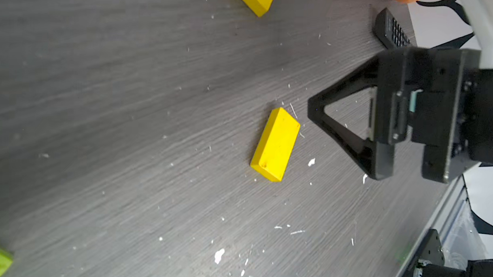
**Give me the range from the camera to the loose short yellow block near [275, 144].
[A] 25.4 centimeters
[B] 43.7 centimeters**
A

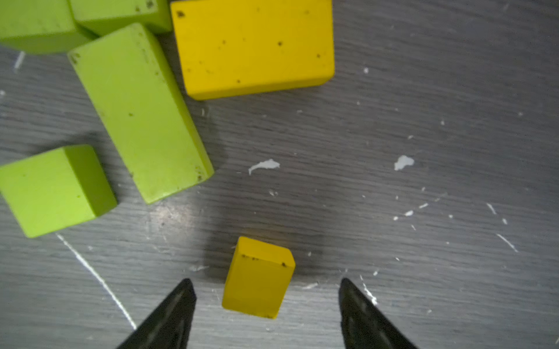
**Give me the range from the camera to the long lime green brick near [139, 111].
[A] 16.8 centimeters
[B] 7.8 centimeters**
B

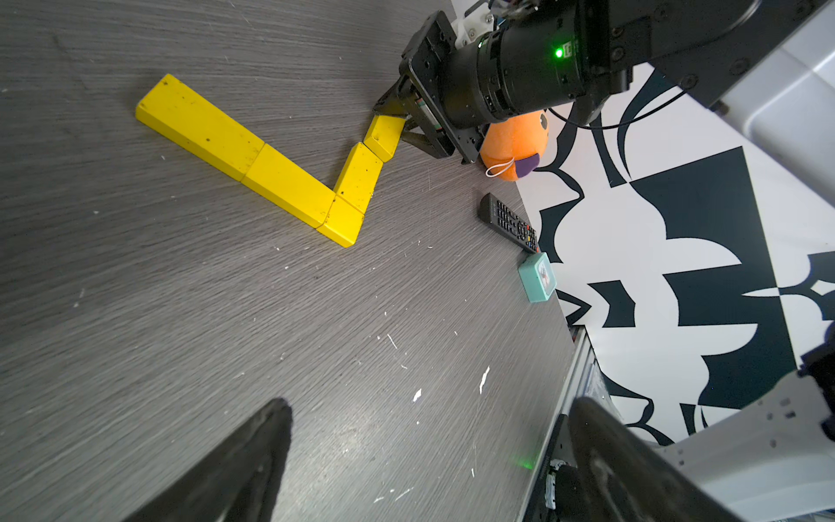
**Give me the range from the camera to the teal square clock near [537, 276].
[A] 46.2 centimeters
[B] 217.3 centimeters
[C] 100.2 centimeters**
A

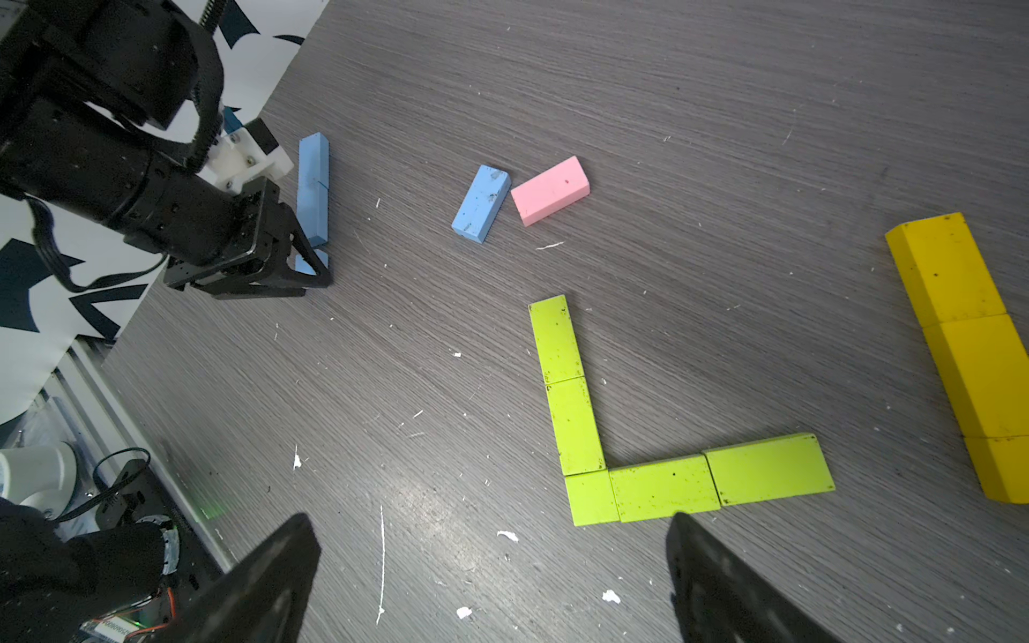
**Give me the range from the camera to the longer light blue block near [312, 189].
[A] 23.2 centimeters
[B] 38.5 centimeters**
B

